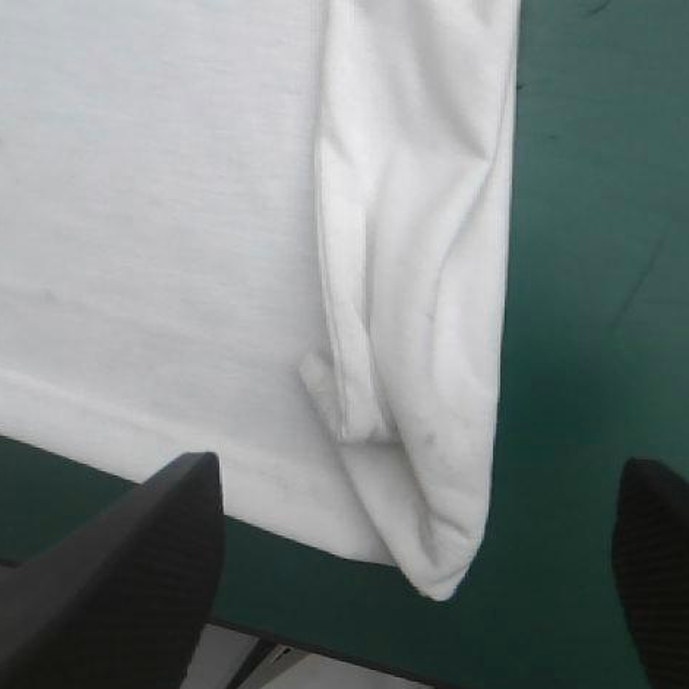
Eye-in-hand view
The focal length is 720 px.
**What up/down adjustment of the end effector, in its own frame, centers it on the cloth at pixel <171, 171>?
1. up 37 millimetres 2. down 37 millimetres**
1. up 37 millimetres

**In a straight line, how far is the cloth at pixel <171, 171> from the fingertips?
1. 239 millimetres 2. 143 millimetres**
2. 143 millimetres

